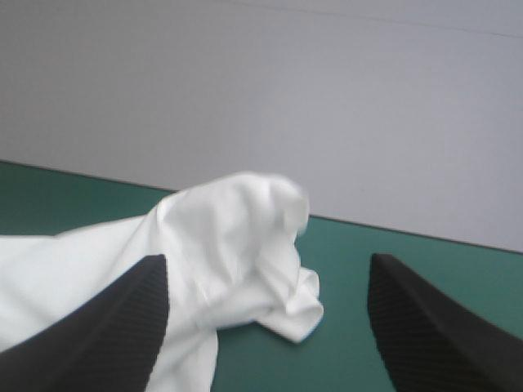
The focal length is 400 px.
> What's the distance from the claw tips to the fabric at x=230, y=279 (cm)? Use a full sentence.
The fabric at x=230, y=279 lies roughly 14.9 cm from the fingertips.
